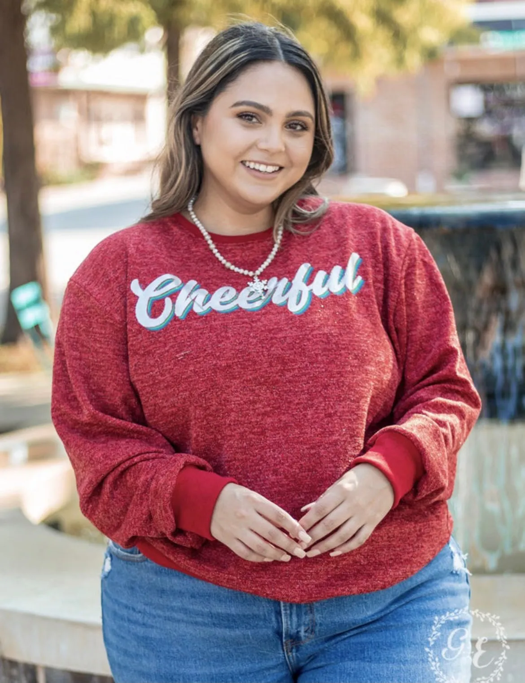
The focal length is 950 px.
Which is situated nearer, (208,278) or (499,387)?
(208,278)

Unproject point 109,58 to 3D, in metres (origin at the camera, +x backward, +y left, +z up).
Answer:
(-10.77, 1.74, 3.20)

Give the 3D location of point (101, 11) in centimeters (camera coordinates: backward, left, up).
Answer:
(-787, 134, 273)

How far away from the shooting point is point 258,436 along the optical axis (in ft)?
5.51

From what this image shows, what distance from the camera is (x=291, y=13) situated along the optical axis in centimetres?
845

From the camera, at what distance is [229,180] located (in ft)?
6.08

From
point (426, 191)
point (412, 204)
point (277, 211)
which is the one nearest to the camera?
point (277, 211)

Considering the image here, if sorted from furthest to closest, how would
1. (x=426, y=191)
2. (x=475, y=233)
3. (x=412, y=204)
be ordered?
(x=426, y=191) > (x=412, y=204) > (x=475, y=233)

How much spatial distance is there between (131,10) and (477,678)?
23.3 feet

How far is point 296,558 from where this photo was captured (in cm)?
164

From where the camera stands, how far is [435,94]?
73.9 ft

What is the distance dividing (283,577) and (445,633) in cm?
31

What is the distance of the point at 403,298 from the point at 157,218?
0.52 metres

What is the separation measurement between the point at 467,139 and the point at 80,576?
22.4 metres

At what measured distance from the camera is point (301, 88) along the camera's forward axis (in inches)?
71.9

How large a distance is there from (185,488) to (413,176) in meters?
21.9

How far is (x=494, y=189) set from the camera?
8992 millimetres

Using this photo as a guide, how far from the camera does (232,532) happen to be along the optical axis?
161 centimetres

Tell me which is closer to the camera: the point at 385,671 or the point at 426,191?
the point at 385,671

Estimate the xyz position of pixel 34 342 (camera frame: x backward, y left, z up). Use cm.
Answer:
(-668, 160, -1)

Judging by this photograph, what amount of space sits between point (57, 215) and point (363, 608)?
2278 cm

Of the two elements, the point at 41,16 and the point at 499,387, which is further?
the point at 41,16

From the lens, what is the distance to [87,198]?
94.6 ft
